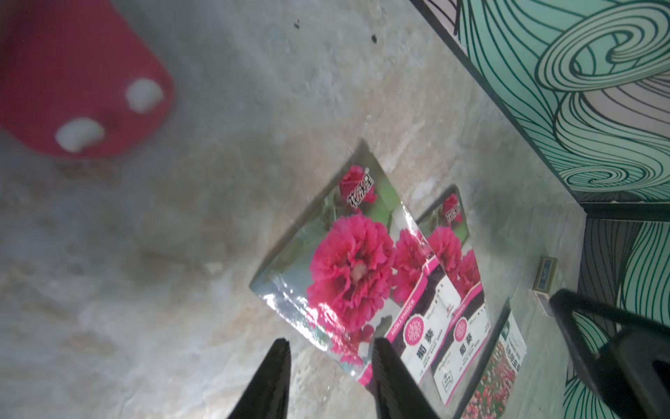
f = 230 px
Prompt: What is the distance between the camera and pixel (485, 332)?
Response: Around 27.8 cm

Prompt: Say how much deeper pixel (520, 137) sits than pixel (294, 406).
Response: Around 16.1 cm

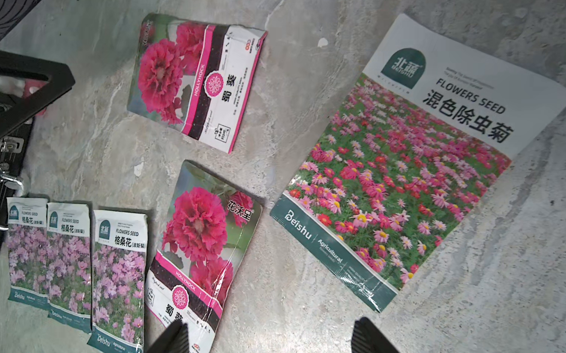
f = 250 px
Prompt: What is the distance between the camera and pixel (153, 42)?
Response: Around 29.3 cm

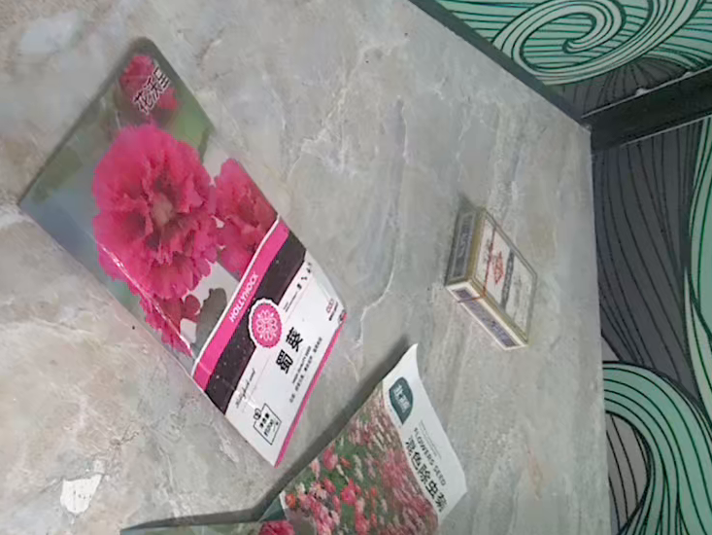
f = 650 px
Prompt: What is the distance between the camera and pixel (278, 118)?
Response: Around 38.4 cm

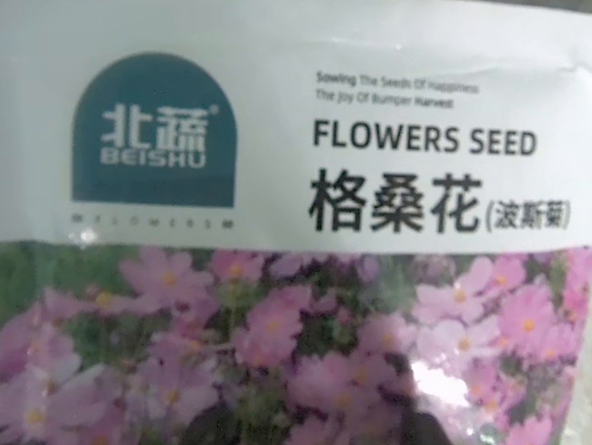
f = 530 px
Prompt: What is the distance between the camera and pixel (576, 264)?
Response: Around 11.1 cm

